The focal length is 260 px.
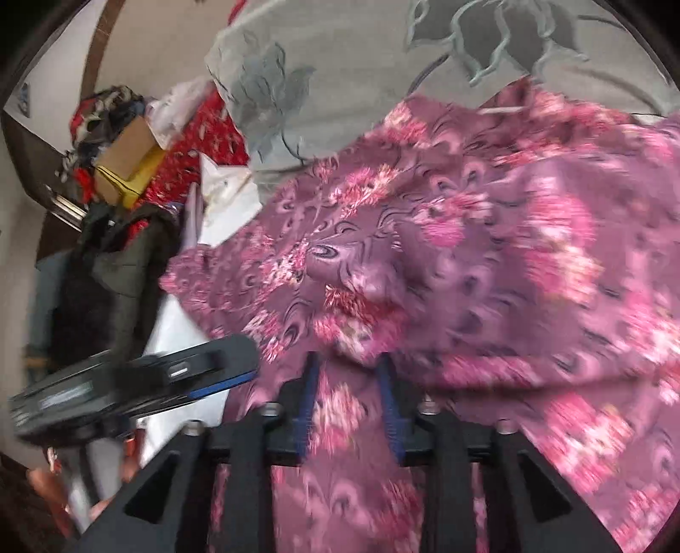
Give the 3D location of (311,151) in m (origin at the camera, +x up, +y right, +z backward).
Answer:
(0.148, -0.033, -0.249)

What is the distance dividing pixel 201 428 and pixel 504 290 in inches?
5.70

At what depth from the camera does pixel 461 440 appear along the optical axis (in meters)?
0.063

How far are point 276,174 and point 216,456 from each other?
29.5 centimetres

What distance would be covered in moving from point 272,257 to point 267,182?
0.405ft

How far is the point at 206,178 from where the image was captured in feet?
1.767

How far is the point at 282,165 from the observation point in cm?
27.4

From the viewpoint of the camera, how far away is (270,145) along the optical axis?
27.0 cm

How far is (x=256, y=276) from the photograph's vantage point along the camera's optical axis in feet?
0.813

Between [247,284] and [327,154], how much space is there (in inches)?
6.16

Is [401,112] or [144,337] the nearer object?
[401,112]

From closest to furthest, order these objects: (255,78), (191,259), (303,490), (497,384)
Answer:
(497,384)
(303,490)
(255,78)
(191,259)

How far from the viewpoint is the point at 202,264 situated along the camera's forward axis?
0.376 metres

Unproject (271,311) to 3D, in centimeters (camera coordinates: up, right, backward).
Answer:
(-1.7, -5.8, -21.0)

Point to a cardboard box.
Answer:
[123,163]

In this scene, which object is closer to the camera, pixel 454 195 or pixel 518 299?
pixel 518 299

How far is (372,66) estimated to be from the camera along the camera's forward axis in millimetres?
169

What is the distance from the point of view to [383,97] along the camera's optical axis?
18.7 centimetres
